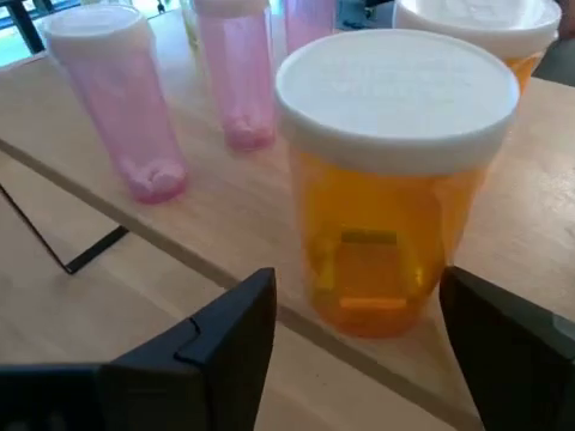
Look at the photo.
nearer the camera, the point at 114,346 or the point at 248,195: The point at 248,195.
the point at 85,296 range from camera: 29.7 cm.
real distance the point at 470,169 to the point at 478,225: 7.7 cm.
